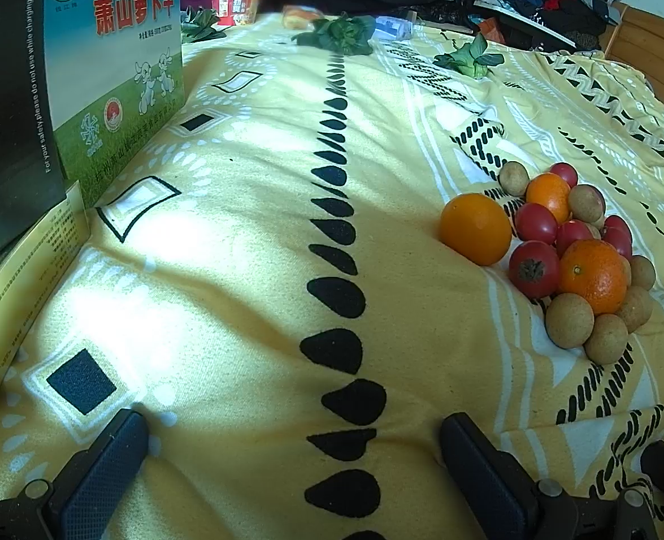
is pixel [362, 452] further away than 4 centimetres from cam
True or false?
True.
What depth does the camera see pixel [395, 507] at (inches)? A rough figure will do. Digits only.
3
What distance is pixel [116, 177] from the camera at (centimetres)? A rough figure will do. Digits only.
17
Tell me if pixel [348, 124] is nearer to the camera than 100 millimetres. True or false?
False.
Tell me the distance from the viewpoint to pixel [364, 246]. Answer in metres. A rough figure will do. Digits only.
0.14
